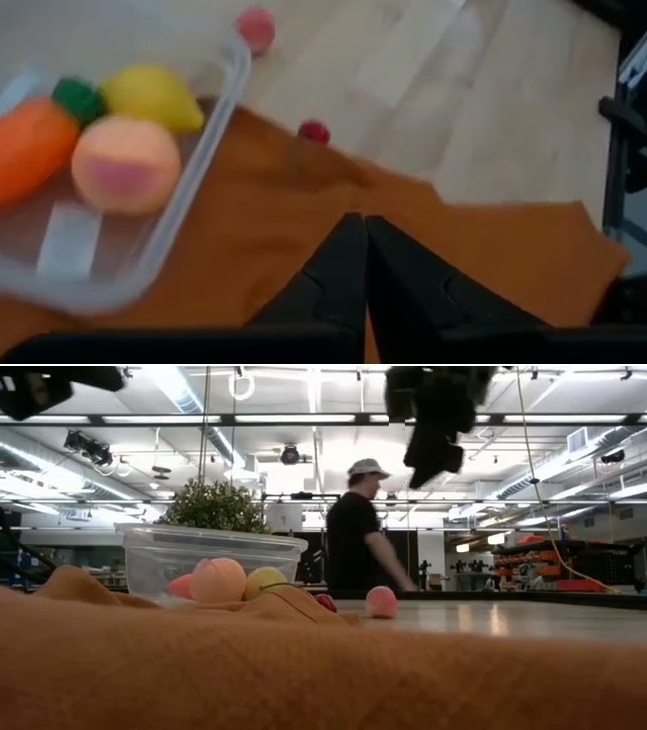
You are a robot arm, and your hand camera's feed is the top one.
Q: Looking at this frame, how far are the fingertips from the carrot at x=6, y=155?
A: 197mm
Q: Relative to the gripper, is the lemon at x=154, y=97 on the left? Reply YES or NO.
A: YES
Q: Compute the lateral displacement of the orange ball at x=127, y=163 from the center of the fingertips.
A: left 107mm
